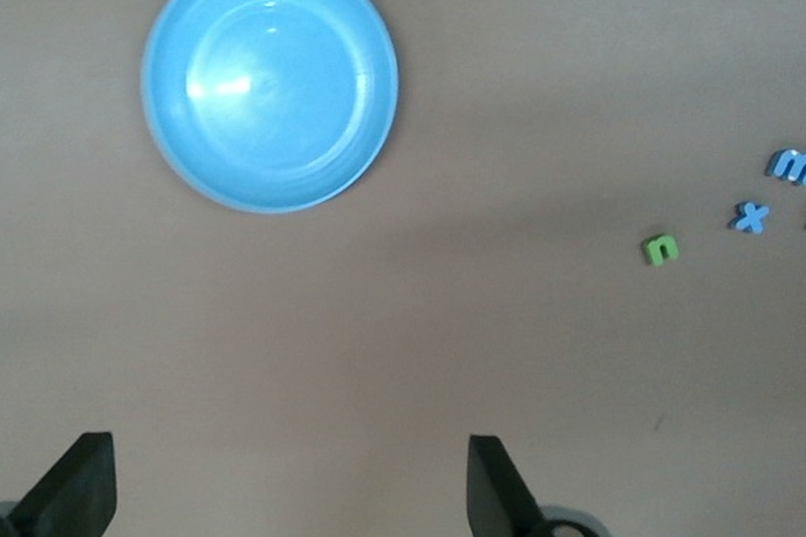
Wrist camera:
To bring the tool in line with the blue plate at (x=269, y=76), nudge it left.
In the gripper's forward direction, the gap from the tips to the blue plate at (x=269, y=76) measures 33.8 cm.
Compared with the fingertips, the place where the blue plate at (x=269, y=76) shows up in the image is higher.
